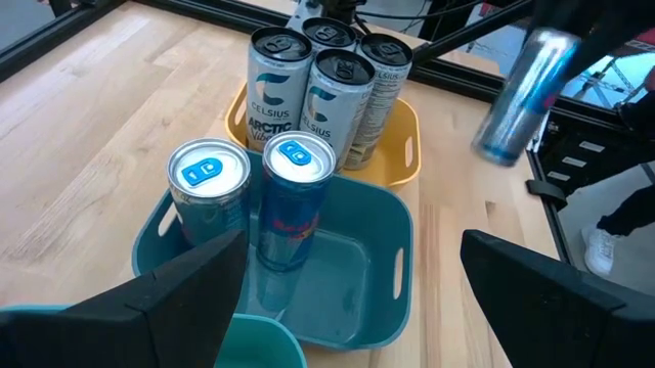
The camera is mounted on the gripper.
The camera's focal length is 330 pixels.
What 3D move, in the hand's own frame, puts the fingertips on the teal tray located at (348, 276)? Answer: right: 0.7 cm, then down: 14.3 cm, then forward: 18.6 cm
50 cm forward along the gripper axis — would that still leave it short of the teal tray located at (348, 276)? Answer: no
